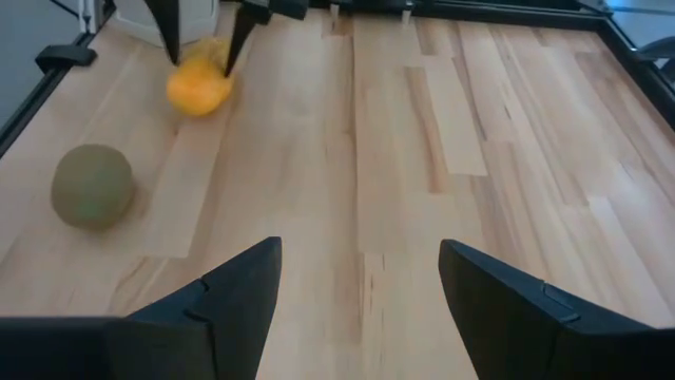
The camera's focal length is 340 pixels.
Q1. The olive-brown fruit near (92, 184): still ahead of the fingertips after they advance 30 centimeters in the direction they face?
A. Yes B. No
A1. B

Q2. left or right of the gripper, the olive-brown fruit near (92, 184)?
A. left B. right
A2. A

